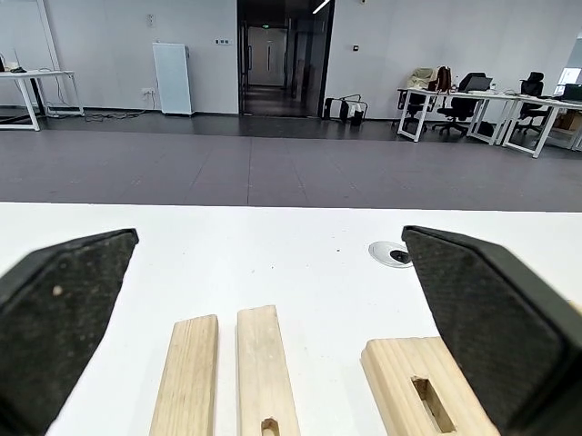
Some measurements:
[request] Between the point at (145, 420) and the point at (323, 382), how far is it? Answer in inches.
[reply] Roughly 5.1 inches.
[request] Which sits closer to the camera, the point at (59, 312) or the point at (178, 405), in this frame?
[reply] The point at (59, 312).
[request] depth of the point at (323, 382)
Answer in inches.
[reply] Roughly 8.8 inches.
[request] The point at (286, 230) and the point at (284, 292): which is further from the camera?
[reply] The point at (286, 230).
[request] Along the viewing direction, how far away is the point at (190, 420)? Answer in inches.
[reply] Roughly 7.3 inches.
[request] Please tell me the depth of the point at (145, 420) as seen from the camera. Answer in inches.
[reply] Roughly 7.4 inches.
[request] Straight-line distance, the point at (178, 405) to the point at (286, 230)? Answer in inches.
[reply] Roughly 11.2 inches.
